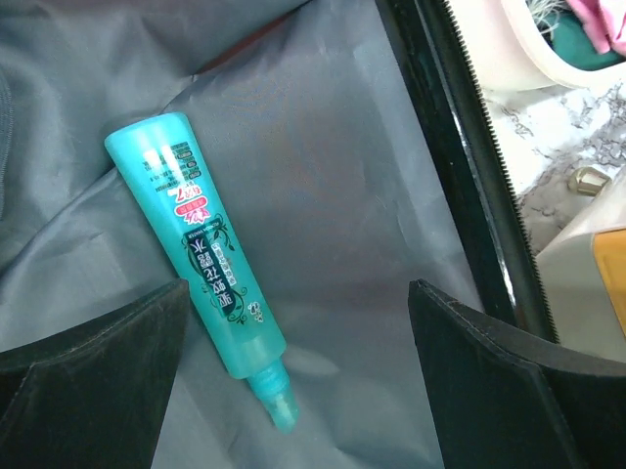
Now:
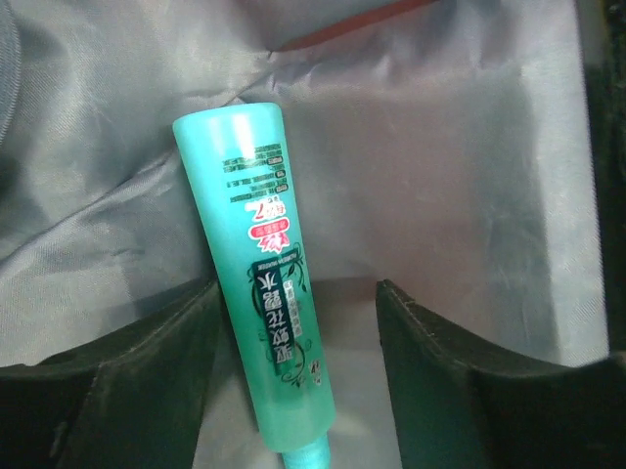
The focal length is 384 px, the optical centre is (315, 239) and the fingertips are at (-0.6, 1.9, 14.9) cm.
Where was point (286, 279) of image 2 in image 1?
[213, 242]
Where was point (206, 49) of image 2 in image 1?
[142, 80]
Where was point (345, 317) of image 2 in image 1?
[276, 265]
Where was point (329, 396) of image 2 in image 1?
[275, 330]
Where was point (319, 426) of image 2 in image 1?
[271, 353]
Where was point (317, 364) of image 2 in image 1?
[256, 306]
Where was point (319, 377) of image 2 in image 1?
[260, 316]
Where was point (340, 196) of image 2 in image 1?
[251, 170]
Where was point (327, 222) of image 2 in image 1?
[244, 192]
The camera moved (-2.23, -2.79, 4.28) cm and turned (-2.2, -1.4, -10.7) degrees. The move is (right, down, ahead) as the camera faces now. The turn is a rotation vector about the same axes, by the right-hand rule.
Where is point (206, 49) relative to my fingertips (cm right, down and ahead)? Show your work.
Match in image 1: (142, 80)
Lens distortion: small
With the camera's turn undone = (142, 80) rotated by (2.2, 1.4, 10.7) degrees = (184, 35)
Shift in x = 184 - 206 = -22 px
Pixels from centre = 184 - 315 = -131 px
Depth = (focal length × move right - pixels from centre × move ahead) / shift = (384 × (-2.23) - (-131) × 4.28) / (-22) = (-856.32 - (-560.68)) / (-22) = -295.64 / (-22) = 13.4 cm
Right of the camera = (x - centre x) × depth / focal length = (206 - 315) × 13.4 / 384 = -3.8 cm
Down from the camera = (y - centre y) × depth / focal length = (49 - 239) × 13.4 / 384 = -6.6 cm
Offset = (right, down, depth) - fingertips = (-3.8, -6.6, 13.4) - (-0.6, 1.9, 14.9) = (-3.2, -8.5, -1.5) cm
Between the fingers? no
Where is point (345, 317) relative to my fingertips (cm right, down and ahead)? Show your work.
Match in image 1: (276, 265)
Lens distortion: small
With the camera's turn undone = (276, 265) rotated by (2.2, 1.4, 10.7) degrees = (283, 243)
Shift in y = 243 - 317 = -74 px
Pixels from centre = 243 - 239 = 4 px
Depth = (focal length × move down - pixels from centre × move ahead) / shift = (384 × (-2.79) - 4 × 4.28) / (-74) = (-1071.36 - 17.12) / (-74) = -1088.48 / (-74) = 14.7 cm
Right of the camera = (x - centre x) × depth / focal length = (345 - 315) × 14.7 / 384 = 1.1 cm
Down from the camera = (y - centre y) × depth / focal length = (317 - 239) × 14.7 / 384 = 3.0 cm
Offset = (right, down, depth) - fingertips = (1.1, 3.0, 14.7) - (-0.6, 1.9, 14.9) = (1.7, 1.1, -0.2) cm
Between the fingers? yes
